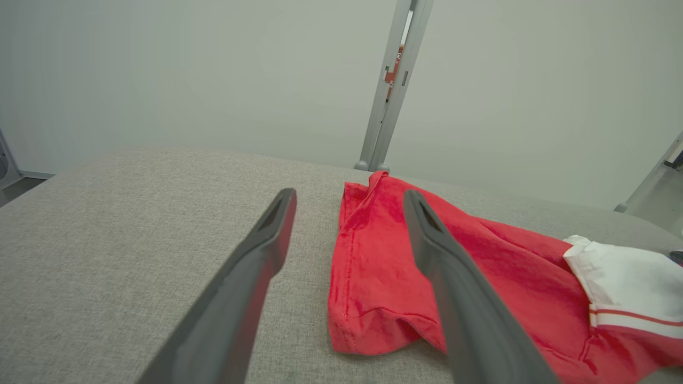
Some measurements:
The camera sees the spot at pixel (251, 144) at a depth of 71.5 centimeters.
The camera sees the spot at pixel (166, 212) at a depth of 26.1 centimeters.
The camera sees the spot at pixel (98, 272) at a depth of 19.3 centimeters.
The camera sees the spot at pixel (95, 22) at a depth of 53.7 centimeters.
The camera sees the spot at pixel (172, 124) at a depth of 67.0 centimeters.
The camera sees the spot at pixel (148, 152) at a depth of 36.8 centimeters.
